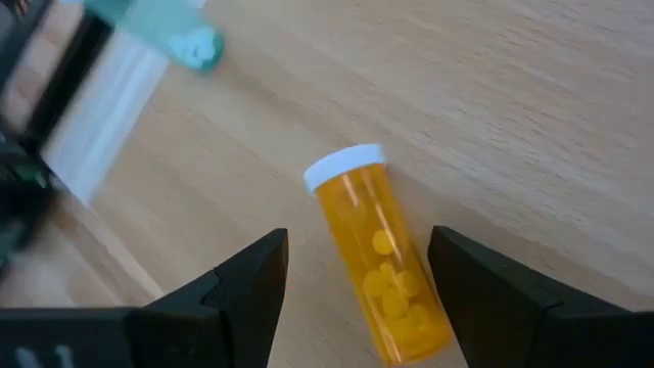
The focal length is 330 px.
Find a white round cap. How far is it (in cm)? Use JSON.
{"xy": [364, 154], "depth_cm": 10.4}
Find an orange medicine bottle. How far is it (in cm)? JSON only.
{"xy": [345, 179], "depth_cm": 10.0}
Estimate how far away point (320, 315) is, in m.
0.115
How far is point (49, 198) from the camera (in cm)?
39.5
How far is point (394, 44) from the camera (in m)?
0.117
